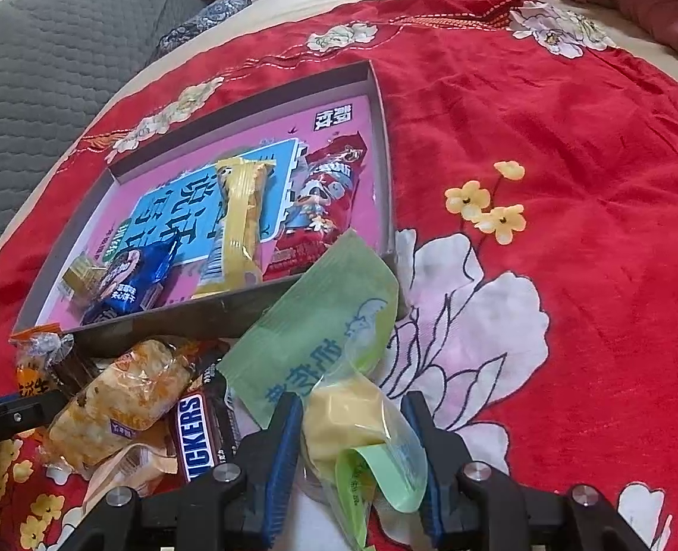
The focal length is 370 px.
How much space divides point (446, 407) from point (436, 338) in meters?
0.027

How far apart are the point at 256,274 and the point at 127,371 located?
73mm

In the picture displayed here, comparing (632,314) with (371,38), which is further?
(371,38)

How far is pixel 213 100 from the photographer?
391mm

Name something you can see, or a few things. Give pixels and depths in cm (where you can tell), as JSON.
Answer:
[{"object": "grey quilted cover", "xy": [1, 89]}, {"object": "red pack", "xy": [322, 196], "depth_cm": 16.0}, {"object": "yellow bar", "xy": [239, 217], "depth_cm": 17.6}, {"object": "green-and-yellow packet", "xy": [340, 362], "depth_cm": 12.0}]

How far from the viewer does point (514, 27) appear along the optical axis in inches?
12.09

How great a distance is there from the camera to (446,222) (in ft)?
0.557

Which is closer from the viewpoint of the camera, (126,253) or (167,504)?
(167,504)

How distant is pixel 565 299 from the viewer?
119 mm

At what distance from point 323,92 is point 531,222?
214mm

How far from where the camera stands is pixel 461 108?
0.708 feet

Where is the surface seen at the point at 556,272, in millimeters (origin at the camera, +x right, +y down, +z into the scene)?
(87, -3, 129)

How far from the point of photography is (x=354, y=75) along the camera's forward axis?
0.905 feet

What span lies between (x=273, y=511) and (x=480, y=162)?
19.1 cm

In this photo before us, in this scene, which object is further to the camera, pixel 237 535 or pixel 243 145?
pixel 243 145

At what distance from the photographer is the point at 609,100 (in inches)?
7.92

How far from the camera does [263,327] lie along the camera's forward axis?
132mm

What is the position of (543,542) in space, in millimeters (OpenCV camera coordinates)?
(46, 59, 56)
